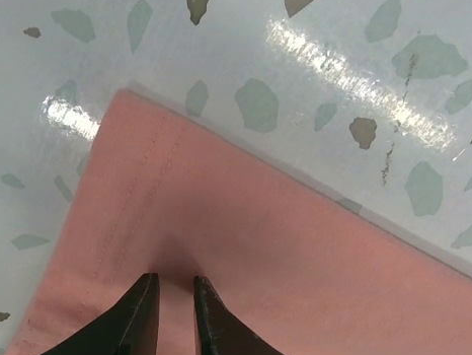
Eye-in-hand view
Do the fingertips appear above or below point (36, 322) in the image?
above
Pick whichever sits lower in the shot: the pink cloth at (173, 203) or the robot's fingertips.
the robot's fingertips
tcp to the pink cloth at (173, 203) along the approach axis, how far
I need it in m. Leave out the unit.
0.018
